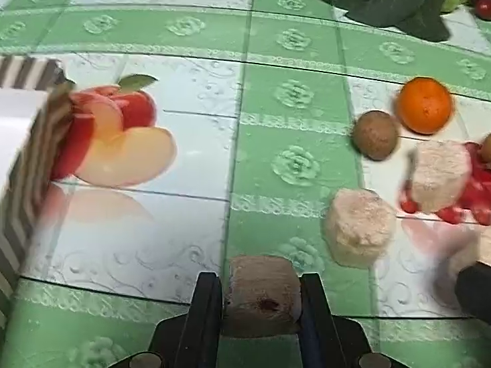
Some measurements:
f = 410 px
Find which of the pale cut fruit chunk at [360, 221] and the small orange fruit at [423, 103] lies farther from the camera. Between the pale cut fruit chunk at [360, 221] and the small orange fruit at [423, 103], the more distant from the lens is the small orange fruit.
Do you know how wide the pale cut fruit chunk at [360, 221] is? The real width of the pale cut fruit chunk at [360, 221] is roughly 3 cm.
